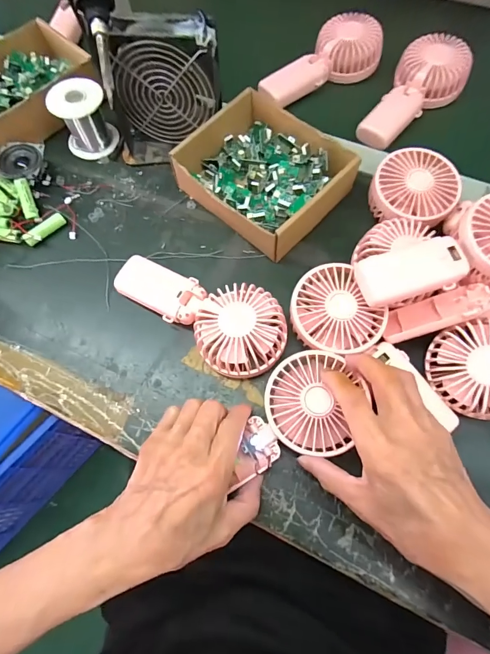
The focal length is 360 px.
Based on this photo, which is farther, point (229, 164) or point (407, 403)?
point (229, 164)

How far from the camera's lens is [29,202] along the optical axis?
0.425 m

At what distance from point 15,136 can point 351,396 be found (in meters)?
0.503

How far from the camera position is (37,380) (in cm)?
36.1

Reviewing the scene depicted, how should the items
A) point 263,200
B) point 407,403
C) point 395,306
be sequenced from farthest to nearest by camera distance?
point 263,200 > point 395,306 > point 407,403

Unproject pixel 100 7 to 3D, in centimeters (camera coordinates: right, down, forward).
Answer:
(-12.3, -27.2, 30.6)

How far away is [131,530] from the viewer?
0.255 metres

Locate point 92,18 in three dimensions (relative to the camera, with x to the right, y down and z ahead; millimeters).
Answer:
(-131, -264, 308)

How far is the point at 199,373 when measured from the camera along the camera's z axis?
1.180 feet

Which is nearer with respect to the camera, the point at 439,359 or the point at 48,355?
the point at 439,359

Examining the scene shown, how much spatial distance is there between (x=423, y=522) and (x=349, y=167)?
331mm

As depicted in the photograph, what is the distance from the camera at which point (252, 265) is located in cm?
40.3

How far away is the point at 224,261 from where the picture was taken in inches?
15.77

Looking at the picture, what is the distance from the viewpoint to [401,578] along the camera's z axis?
0.965 feet

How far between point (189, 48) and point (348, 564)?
49.9 centimetres

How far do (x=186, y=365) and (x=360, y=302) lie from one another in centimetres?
18.0

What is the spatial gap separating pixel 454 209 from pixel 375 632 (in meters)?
0.434

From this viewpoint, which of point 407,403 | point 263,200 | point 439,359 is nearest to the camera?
point 407,403

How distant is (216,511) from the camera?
0.262m

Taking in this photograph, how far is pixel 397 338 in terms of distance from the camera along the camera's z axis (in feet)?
1.096

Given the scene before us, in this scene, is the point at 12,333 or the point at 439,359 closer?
the point at 439,359

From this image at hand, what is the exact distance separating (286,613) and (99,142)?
0.596 meters

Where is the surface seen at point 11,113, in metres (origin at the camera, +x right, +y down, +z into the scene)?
(-0.283, -0.259, 0.434)
